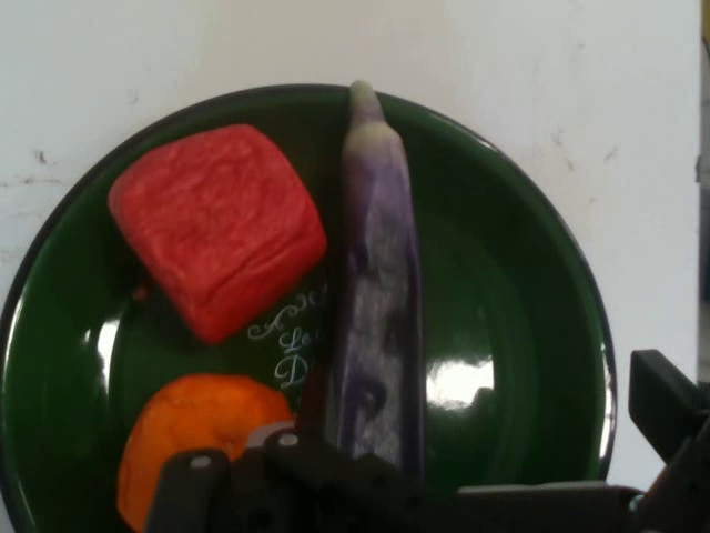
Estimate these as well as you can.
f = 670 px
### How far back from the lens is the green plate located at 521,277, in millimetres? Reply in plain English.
The green plate located at 521,277 is at a depth of 267 mm.

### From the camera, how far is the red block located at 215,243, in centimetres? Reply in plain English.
Along the camera's viewing axis, the red block located at 215,243 is 21.7 cm out.

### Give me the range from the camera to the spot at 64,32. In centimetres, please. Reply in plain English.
The spot at 64,32 lies at roughly 29.0 cm from the camera.

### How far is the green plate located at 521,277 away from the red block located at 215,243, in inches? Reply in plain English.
Straight-line distance, the green plate located at 521,277 to the red block located at 215,243: 4.8 in.

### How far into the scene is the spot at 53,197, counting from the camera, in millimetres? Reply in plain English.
The distance from the camera to the spot at 53,197 is 278 mm.

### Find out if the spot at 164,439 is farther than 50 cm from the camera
no

